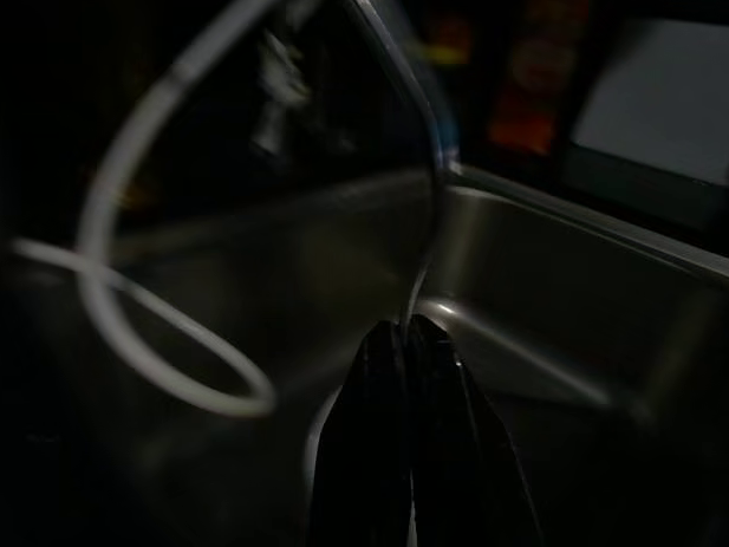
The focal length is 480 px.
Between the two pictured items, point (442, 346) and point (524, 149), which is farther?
point (524, 149)

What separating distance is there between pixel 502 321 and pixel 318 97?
0.36 m

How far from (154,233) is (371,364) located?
1.049 ft

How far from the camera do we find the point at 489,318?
0.62 meters

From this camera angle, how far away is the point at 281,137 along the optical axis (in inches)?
17.13

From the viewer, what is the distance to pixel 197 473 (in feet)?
1.33

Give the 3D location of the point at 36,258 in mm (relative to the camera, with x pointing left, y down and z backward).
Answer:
(199, -9, -291)

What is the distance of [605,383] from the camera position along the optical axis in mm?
547

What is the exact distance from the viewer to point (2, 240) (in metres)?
0.27

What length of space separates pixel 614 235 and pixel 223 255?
1.348 feet

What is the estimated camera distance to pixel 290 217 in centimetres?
44.0

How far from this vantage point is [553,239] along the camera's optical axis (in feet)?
1.83

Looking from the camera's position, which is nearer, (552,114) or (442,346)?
(442,346)

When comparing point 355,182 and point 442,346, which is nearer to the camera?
point 442,346

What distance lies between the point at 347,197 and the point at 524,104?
0.29 metres

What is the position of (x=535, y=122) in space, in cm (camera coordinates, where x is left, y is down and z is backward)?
(-22.2, -19.6, -62.1)

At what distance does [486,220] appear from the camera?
593mm

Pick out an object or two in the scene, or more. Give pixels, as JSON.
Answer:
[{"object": "thin metal utensil handle", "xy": [418, 281]}]
